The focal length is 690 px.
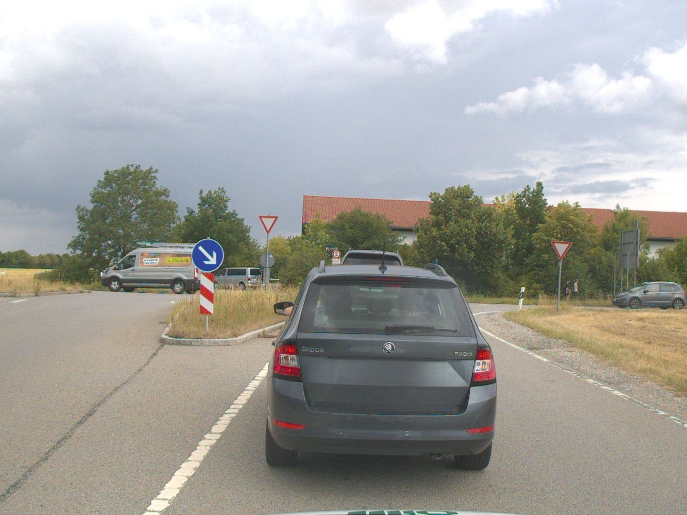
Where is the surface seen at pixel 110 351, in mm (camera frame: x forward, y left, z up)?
(11293, 3749, -1435)

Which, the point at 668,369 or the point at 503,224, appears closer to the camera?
the point at 668,369

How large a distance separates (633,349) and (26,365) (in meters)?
11.7

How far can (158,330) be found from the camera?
14.7 meters

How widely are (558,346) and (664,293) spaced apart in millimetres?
29064

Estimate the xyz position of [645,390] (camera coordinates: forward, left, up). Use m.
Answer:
(9.26, -4.08, -1.71)

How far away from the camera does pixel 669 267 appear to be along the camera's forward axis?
186ft

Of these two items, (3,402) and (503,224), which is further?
(503,224)

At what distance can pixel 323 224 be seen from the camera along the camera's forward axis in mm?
63217

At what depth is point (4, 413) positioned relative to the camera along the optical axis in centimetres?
679

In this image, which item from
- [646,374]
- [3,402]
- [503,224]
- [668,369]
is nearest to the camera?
[3,402]

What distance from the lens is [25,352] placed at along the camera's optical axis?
1118 centimetres

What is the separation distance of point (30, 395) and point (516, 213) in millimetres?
55224

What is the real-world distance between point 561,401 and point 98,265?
45.9 metres

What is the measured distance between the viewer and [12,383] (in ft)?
27.5

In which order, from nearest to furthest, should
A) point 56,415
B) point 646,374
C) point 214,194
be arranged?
point 56,415 < point 646,374 < point 214,194

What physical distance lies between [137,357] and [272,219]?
1836 cm

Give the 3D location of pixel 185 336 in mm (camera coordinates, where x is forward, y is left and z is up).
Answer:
(12656, 2850, -1355)

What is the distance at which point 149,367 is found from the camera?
966 cm

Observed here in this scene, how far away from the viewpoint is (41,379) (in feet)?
28.3

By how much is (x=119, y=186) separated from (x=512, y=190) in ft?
117

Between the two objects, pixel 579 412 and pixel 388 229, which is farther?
pixel 388 229

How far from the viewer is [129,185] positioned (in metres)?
51.8
